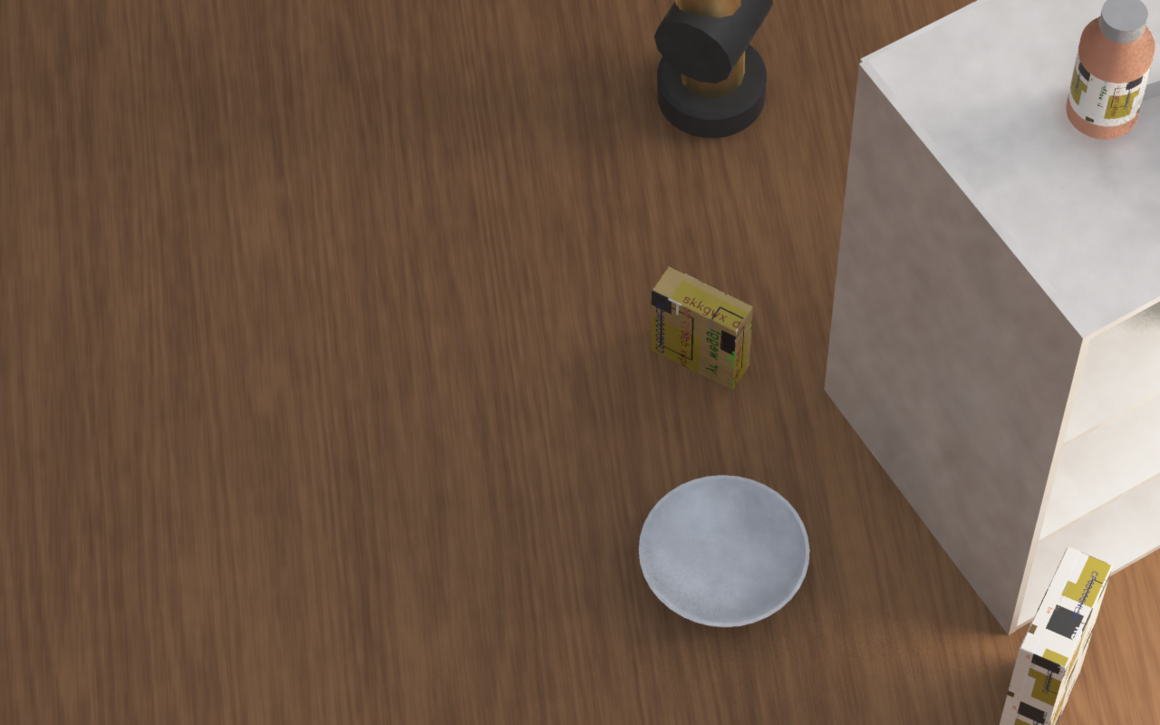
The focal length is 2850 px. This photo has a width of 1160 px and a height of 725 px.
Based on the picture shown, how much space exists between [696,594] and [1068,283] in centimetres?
49.5

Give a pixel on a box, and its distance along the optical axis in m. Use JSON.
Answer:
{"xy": [700, 327], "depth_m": 2.290}

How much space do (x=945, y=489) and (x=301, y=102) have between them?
691mm

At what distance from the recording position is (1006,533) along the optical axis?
2.128 metres

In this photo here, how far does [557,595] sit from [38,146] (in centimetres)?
63.4

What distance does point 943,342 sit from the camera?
2.064m

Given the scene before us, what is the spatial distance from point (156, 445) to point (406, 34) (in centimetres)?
46.1

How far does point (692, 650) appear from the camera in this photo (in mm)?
2222

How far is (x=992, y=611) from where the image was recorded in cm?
223.0

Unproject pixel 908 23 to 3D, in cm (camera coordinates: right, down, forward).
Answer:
(29.3, -30.2, 253.9)

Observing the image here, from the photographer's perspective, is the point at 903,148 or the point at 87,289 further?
the point at 87,289

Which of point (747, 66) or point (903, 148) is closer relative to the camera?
point (903, 148)

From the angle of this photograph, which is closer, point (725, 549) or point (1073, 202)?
point (1073, 202)

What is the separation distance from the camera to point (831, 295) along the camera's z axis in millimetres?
2390

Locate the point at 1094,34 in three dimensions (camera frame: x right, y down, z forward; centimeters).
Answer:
(33.7, -21.5, 186.9)

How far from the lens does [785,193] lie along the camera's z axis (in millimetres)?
2445

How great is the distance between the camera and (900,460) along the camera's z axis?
7.414ft

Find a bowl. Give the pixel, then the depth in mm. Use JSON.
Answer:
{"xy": [724, 551], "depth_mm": 2262}

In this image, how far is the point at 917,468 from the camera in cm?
223.4
